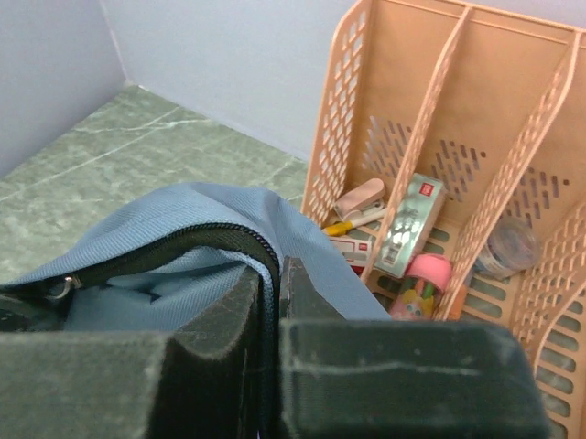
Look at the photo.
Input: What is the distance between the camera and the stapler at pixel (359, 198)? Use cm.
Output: ~49.3 centimetres.
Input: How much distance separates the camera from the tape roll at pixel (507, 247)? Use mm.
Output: ~426 millimetres.
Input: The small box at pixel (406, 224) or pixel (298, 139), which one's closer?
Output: The small box at pixel (406, 224).
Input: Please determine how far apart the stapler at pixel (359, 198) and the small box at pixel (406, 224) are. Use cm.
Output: ~8.4 centimetres.
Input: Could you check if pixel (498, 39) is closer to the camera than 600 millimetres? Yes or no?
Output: Yes.
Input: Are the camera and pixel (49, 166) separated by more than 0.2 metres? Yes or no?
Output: Yes.
